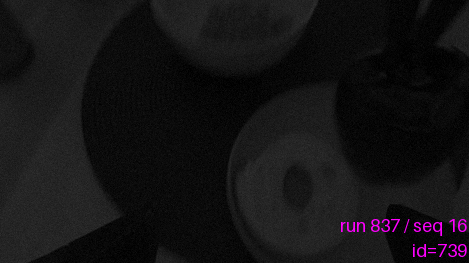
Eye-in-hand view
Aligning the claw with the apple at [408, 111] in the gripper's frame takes 7.0 centimeters to the right and 2.1 centimeters up.
